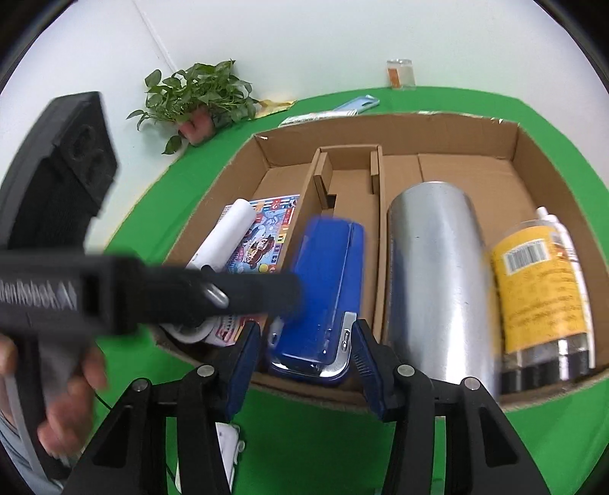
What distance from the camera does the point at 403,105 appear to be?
1.464 feet

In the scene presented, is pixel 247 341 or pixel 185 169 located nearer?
pixel 247 341

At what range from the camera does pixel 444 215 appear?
13.7 centimetres

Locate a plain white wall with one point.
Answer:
[304, 34]

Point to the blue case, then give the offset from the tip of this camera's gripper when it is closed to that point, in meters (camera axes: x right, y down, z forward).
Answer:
[327, 289], offset (0.013, -0.019, 0.034)

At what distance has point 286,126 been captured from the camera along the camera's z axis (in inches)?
12.76

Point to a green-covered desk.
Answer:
[558,438]

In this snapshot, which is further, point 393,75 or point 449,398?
point 393,75

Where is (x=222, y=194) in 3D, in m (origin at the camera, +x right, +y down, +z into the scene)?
(-0.120, -0.099, 0.307)

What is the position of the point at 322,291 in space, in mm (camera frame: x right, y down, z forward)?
(11, 19, 162)

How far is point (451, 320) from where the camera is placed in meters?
0.102

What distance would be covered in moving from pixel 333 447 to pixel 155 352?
9.51 inches

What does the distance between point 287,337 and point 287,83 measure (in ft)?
2.881

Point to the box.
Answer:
(525,141)

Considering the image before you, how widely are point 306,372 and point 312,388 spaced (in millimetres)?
10

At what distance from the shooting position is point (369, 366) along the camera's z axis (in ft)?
0.273

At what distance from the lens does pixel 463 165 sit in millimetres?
257

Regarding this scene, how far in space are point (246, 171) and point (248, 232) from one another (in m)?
0.140

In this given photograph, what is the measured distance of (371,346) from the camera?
9.2 cm

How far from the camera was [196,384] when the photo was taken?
6.4 cm

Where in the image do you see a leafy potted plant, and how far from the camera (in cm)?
[198,95], 59.9 cm

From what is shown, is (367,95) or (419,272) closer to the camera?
(419,272)
